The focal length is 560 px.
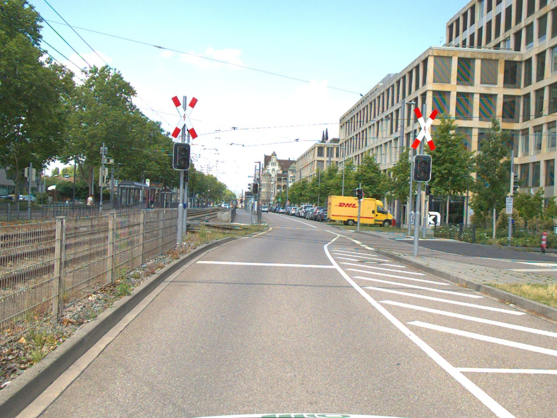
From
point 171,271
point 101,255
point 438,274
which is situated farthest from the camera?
point 438,274

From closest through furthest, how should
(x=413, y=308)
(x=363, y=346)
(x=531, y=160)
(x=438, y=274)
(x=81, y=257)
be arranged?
(x=363, y=346) → (x=81, y=257) → (x=413, y=308) → (x=438, y=274) → (x=531, y=160)

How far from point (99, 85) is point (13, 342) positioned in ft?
253

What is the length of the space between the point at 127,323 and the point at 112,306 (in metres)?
0.42

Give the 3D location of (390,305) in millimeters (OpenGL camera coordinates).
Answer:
(1733, -1423, -8725)

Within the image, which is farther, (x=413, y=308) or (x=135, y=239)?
(x=135, y=239)

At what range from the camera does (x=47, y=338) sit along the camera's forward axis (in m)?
5.07

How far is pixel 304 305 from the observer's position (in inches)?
335

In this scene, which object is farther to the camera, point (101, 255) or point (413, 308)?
point (413, 308)

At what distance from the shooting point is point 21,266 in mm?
5202

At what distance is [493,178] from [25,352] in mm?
29709

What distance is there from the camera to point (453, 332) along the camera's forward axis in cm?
691

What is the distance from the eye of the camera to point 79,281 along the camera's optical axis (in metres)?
6.94

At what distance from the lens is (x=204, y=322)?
7127mm

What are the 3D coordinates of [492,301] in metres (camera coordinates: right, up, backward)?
(3.52, -1.46, -9.27)

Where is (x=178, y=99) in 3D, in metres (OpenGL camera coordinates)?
(-3.09, 3.20, -17.27)

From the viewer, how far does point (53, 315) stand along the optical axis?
5.54m

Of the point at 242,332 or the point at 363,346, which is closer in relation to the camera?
the point at 363,346

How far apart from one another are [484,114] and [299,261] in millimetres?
54352

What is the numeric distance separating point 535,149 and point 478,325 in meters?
59.7

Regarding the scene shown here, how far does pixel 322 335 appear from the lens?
21.7 ft

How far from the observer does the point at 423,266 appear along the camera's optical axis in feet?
48.0

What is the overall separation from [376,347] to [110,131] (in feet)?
244
